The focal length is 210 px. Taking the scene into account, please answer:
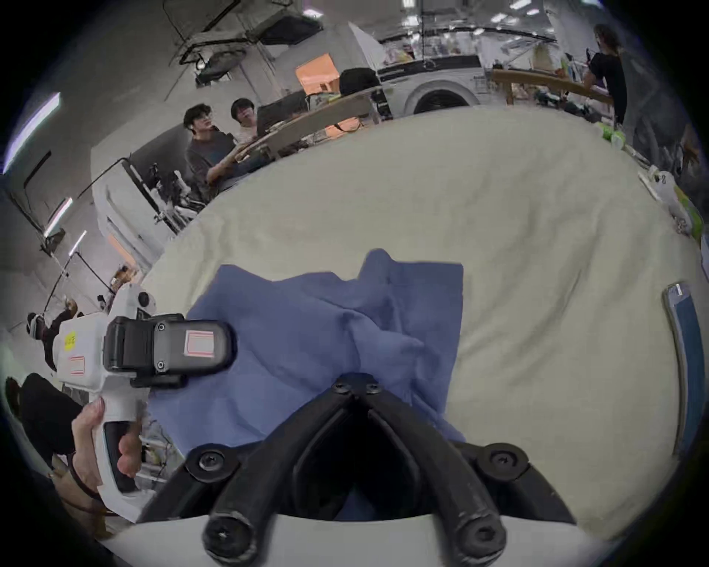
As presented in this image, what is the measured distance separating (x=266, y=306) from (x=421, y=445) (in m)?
0.158

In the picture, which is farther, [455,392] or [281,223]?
[281,223]

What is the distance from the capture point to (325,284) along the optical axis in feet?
0.569

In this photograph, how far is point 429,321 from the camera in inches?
4.73

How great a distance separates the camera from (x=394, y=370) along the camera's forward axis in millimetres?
110

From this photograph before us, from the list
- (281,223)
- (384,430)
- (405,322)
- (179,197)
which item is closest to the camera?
(384,430)

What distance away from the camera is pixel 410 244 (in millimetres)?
173

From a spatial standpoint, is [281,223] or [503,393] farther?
[281,223]

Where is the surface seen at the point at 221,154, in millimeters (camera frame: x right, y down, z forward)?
(-985, -952, 1154)

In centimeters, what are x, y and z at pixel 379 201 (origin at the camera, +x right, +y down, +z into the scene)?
(3.0, -9.8, 23.7)

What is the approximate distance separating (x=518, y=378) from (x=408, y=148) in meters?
0.405

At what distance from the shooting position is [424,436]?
0.060 metres

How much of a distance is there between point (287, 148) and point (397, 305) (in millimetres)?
1614

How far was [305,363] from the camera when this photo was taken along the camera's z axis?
132mm

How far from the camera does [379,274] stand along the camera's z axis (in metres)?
0.161

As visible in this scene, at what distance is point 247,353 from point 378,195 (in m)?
0.228

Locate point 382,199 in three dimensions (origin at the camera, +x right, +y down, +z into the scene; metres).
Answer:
(0.033, -0.101, 0.238)

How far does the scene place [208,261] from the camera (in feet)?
1.118

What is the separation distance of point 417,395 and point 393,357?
0.026 meters

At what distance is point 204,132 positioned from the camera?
39.76 inches

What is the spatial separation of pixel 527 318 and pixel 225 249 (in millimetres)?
428

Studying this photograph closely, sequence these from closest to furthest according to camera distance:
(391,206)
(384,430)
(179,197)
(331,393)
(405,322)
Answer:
(384,430)
(331,393)
(405,322)
(391,206)
(179,197)

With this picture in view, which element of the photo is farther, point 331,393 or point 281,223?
point 281,223
